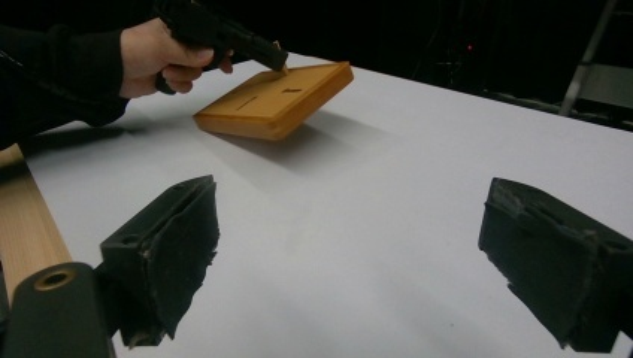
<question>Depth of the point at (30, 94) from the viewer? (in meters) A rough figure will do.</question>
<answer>0.32 m</answer>
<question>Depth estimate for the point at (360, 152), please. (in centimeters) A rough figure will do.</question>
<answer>35 cm</answer>
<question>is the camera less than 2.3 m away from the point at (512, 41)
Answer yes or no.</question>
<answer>Yes</answer>
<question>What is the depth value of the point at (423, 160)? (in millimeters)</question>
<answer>332 mm</answer>
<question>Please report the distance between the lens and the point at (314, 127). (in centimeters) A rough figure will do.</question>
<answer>40 cm</answer>
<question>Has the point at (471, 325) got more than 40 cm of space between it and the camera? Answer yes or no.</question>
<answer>No</answer>
